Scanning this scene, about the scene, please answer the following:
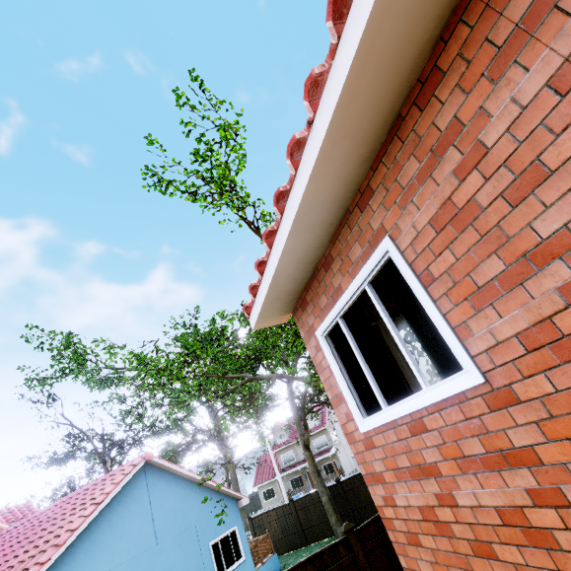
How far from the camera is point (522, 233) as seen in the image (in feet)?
6.05

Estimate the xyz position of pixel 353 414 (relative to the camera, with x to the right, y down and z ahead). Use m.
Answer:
(0.85, 1.61, 3.85)

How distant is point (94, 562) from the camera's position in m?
9.89

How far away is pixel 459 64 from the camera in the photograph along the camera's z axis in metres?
2.03

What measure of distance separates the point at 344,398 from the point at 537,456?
7.49 ft

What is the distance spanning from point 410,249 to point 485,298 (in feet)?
2.39

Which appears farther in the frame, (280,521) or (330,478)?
(330,478)

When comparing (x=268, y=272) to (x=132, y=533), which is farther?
(x=132, y=533)

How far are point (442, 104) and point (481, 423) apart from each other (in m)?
2.32

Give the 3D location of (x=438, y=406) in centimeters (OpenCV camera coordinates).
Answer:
(132, 105, 264)

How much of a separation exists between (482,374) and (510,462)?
628mm

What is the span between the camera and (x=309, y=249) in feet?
12.1

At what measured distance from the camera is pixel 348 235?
3.38m

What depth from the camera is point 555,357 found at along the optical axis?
5.84 ft

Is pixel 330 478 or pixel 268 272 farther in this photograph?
pixel 330 478

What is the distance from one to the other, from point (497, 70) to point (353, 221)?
163 centimetres

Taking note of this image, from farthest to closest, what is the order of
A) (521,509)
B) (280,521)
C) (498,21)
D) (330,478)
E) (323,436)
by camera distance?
(323,436) > (330,478) > (280,521) > (521,509) > (498,21)

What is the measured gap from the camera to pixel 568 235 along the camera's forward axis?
1.64m

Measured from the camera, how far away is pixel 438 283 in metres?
2.44

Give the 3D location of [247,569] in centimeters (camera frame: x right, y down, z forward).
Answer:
(-176, 1315, 1422)

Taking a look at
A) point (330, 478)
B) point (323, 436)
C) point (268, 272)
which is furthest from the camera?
point (323, 436)

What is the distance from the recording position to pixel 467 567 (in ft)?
8.61

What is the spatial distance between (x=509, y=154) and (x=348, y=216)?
1.62 m
